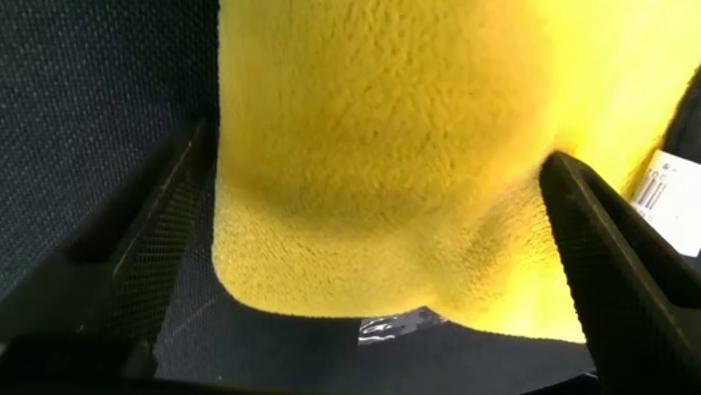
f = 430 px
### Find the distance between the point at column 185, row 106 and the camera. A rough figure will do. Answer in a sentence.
Looking through the camera, the point at column 185, row 106 is about 117 mm away.

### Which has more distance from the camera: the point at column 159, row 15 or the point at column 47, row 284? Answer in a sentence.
Between the point at column 47, row 284 and the point at column 159, row 15, the greater distance from the camera belongs to the point at column 159, row 15.

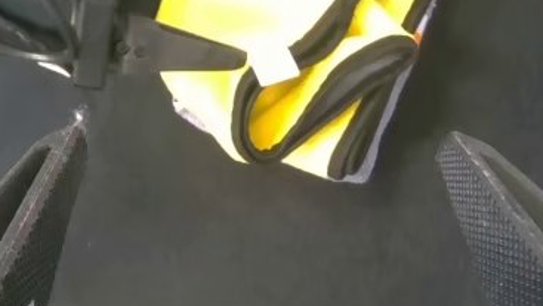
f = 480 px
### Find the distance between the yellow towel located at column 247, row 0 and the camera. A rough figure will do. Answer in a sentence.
Looking through the camera, the yellow towel located at column 247, row 0 is about 298 mm away.

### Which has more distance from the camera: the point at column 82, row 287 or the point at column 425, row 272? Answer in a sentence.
Between the point at column 425, row 272 and the point at column 82, row 287, the greater distance from the camera belongs to the point at column 82, row 287.

